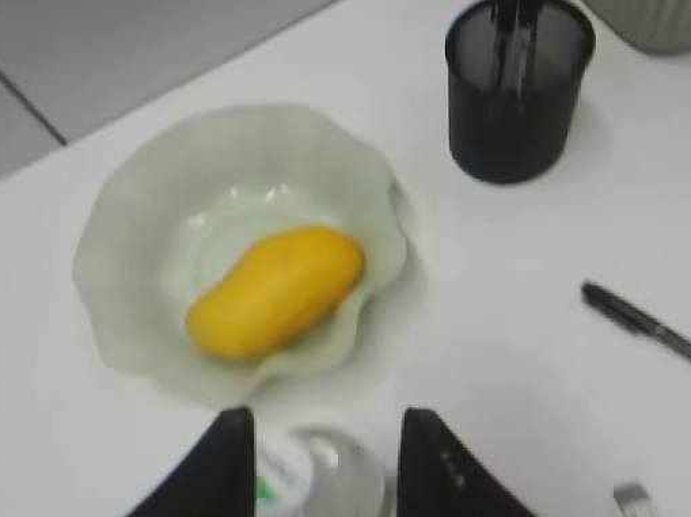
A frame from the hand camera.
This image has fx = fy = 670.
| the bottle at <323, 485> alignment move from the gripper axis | 0.1in right / 3.4in down. |
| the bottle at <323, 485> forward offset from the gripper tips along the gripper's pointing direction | 4.0in. |
